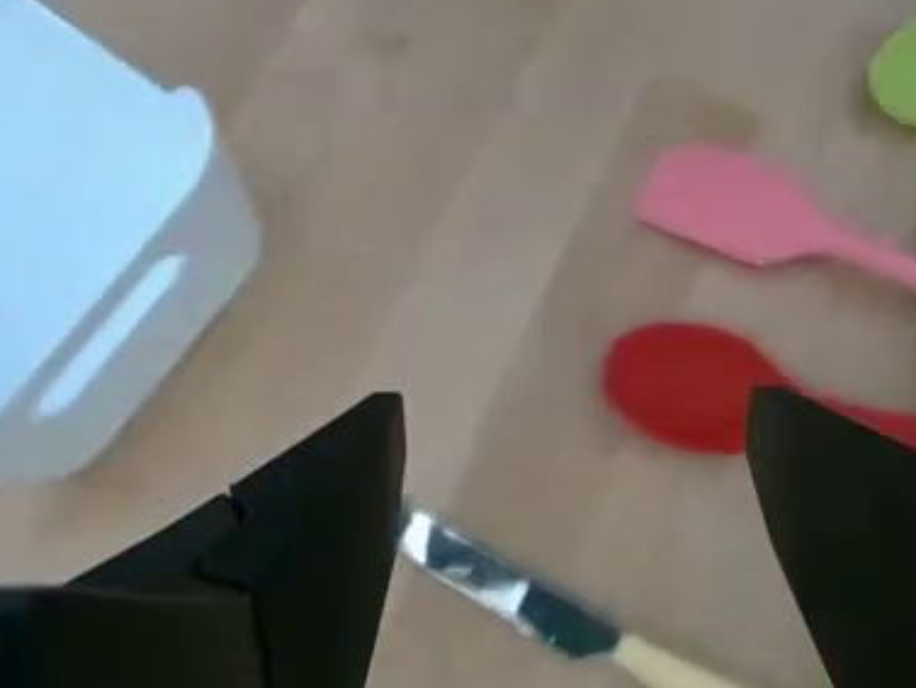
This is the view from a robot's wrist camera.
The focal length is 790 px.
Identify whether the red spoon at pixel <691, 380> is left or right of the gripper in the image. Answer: right
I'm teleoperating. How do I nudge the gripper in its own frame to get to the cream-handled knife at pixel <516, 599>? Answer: 4 millimeters left / 126 millimeters down / 104 millimeters forward
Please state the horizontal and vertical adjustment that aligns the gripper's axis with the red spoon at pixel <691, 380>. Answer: 54 millimeters right / 65 millimeters down
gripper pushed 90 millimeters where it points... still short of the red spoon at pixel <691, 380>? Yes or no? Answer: yes
